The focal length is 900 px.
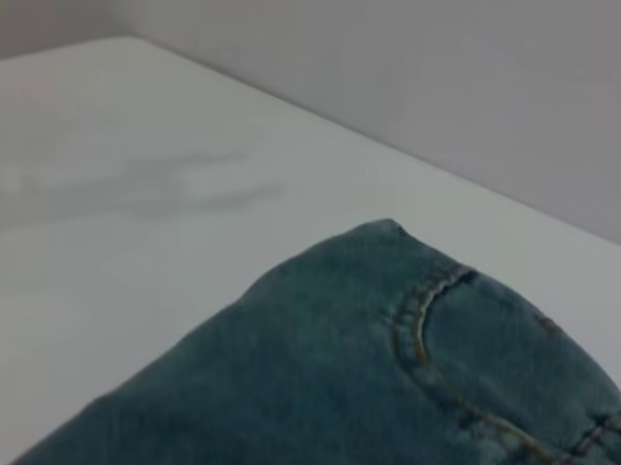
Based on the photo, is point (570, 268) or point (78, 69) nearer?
point (570, 268)

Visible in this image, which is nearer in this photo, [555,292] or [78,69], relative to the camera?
[555,292]

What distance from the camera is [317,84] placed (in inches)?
25.69

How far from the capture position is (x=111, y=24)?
871 mm

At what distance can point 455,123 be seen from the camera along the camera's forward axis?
1.812ft

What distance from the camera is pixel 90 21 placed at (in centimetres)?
90.2

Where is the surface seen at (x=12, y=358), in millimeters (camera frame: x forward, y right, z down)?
(414, -133, 56)

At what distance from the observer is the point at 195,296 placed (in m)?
0.452

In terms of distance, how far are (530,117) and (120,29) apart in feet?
1.589

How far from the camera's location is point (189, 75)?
0.751 m

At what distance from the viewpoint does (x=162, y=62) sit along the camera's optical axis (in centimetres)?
78.6

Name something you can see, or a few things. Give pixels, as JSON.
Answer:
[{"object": "shorts", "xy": [314, 446]}]

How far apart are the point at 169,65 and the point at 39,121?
0.145 meters

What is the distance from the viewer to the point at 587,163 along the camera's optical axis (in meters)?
0.481

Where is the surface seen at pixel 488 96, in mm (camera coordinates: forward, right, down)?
(523, 103, -79)

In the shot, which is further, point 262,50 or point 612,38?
point 262,50

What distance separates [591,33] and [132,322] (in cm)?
26.7

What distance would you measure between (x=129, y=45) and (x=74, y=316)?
443 mm
